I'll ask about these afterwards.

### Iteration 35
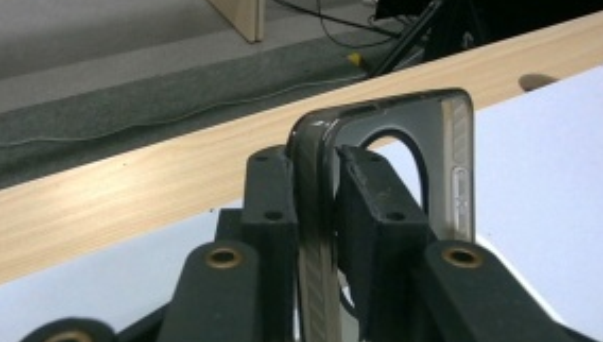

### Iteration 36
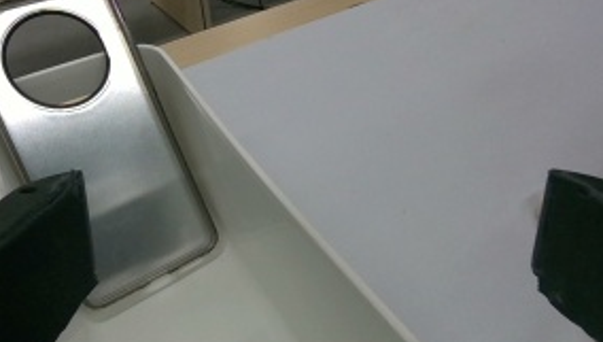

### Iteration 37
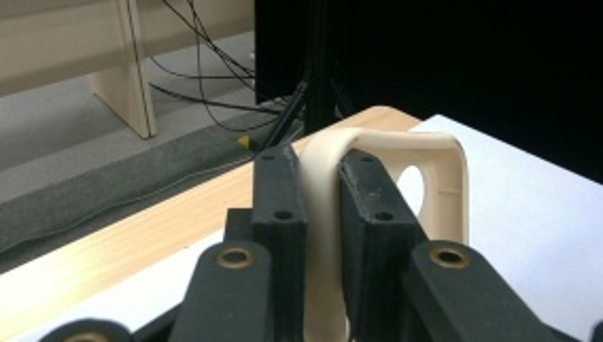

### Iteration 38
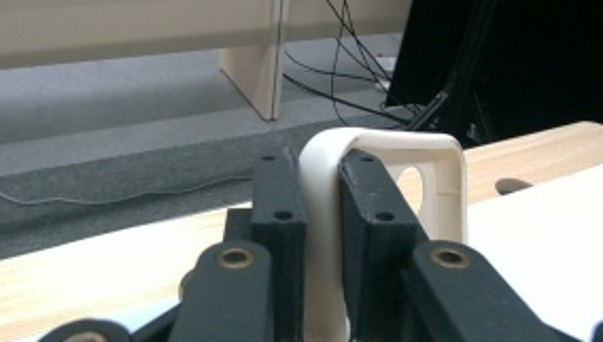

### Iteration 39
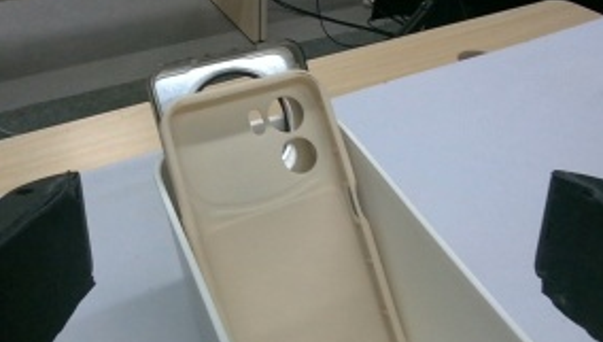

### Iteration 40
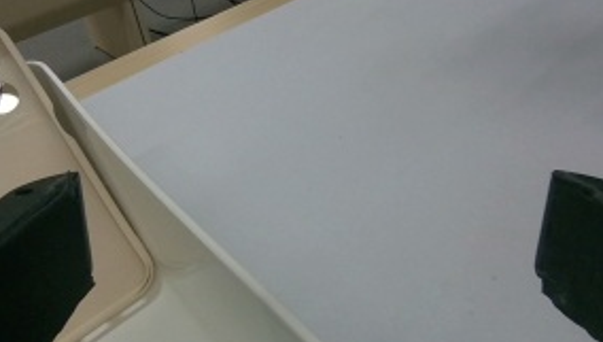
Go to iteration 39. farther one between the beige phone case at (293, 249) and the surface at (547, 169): the surface at (547, 169)
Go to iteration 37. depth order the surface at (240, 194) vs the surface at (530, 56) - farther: the surface at (530, 56)
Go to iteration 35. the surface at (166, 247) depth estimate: 10.3 inches
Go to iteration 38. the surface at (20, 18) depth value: 49.6 inches
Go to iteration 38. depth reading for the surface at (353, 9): 66.7 inches
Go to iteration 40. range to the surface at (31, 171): 9.0 inches
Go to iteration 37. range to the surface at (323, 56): 58.2 inches
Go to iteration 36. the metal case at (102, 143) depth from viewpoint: 9.5 inches
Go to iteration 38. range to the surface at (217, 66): 87.8 inches
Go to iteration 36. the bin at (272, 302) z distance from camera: 9.0 inches
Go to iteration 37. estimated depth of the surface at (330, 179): 4.0 inches
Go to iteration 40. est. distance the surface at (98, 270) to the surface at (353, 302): 5.2 inches
